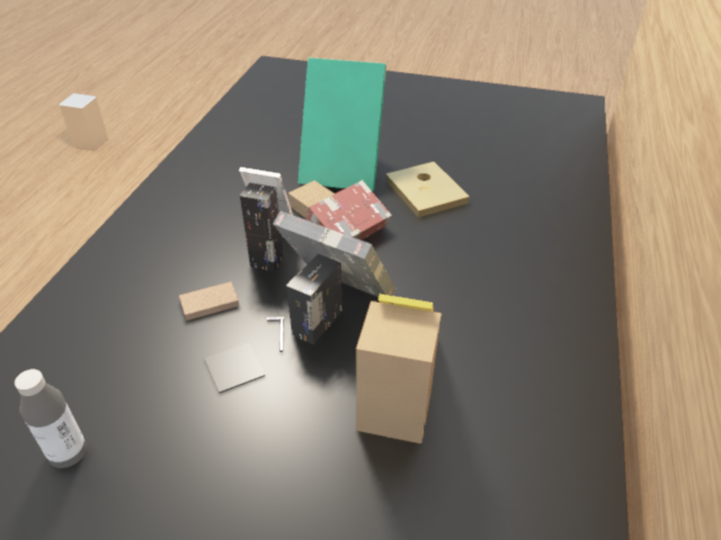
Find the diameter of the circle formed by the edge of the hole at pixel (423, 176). 3 centimeters
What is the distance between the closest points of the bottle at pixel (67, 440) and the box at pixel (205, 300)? 25 centimeters
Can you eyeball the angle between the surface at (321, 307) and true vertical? 0°
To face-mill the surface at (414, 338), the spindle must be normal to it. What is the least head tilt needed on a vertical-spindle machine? 0°
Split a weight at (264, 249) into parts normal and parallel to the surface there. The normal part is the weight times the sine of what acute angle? 0°
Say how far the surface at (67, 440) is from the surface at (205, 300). 32 centimeters
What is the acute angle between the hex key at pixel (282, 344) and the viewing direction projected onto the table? 5°
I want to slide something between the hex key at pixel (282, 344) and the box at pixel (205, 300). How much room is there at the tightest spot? 6 centimeters
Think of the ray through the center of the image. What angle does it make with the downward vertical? 48°
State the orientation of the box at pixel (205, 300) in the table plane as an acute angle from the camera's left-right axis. 23°
